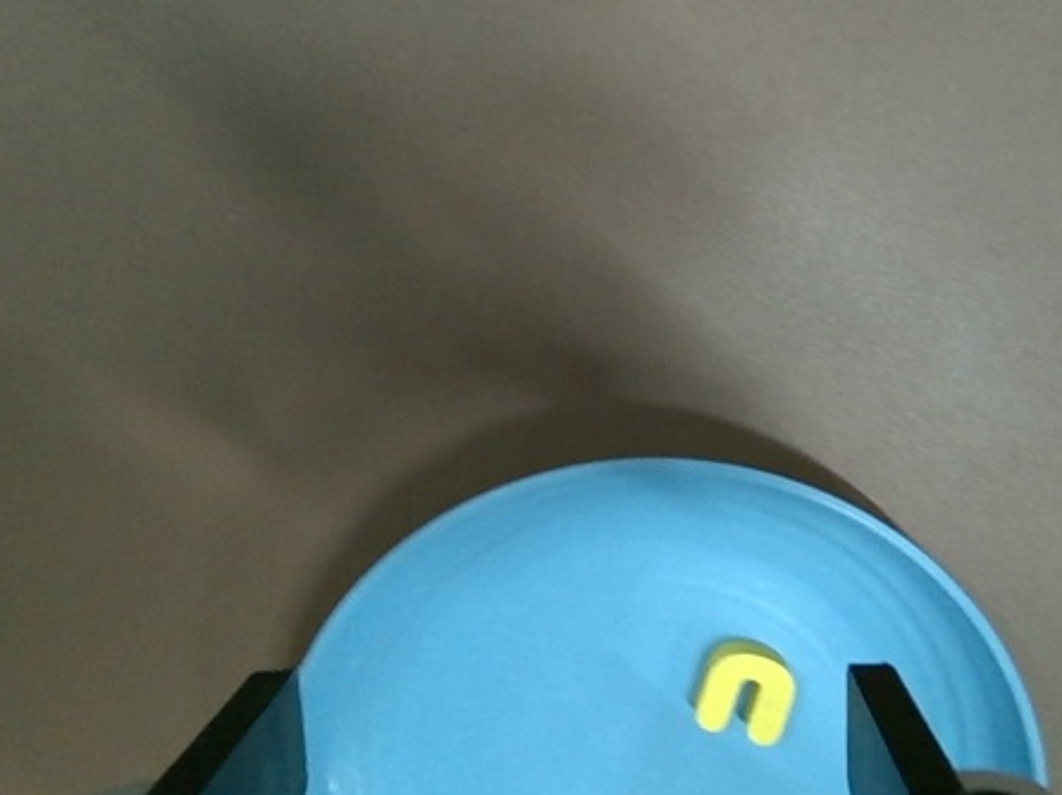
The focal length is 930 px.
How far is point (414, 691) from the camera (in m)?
0.25
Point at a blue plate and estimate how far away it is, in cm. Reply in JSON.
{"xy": [514, 755], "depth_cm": 25.0}
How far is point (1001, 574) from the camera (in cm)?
24.7
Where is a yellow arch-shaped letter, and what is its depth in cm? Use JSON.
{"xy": [741, 662], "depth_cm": 24.0}
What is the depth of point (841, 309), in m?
0.23
